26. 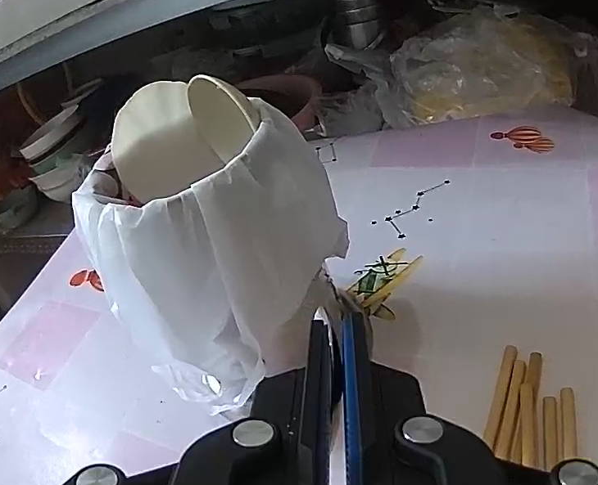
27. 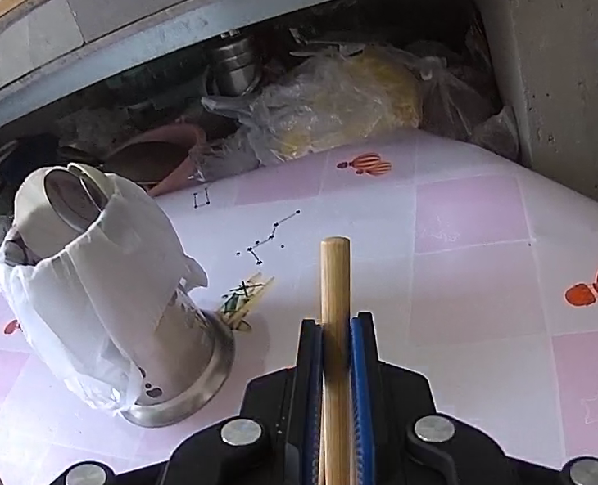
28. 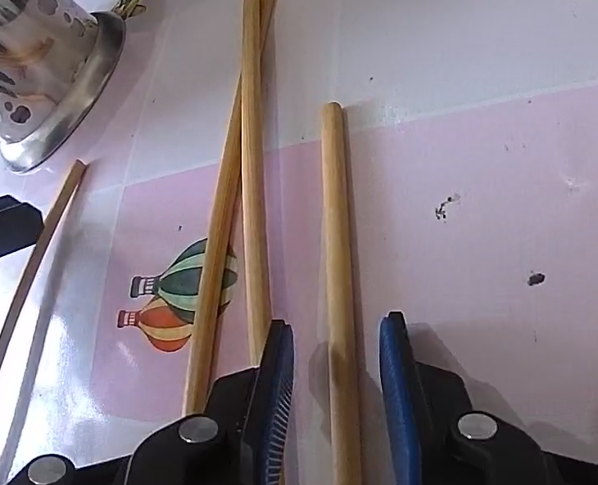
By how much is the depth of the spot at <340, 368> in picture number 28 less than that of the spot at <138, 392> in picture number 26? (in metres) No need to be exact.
0.22
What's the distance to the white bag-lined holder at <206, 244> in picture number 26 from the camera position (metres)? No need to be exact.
0.21
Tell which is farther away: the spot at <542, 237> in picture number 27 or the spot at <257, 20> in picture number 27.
spot at <257, 20> in picture number 27
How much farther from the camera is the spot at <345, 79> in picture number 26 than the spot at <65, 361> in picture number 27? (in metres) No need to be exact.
0.48
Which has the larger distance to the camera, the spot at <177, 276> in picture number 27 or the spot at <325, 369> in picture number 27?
spot at <177, 276> in picture number 27
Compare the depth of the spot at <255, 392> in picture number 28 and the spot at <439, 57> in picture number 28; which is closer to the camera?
spot at <255, 392> in picture number 28
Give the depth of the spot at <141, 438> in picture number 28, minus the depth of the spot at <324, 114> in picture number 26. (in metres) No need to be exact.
-0.42
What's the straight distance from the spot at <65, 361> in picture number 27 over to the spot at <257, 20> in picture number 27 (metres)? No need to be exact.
0.33
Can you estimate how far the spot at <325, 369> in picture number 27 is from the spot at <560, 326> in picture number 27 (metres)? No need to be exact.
0.26
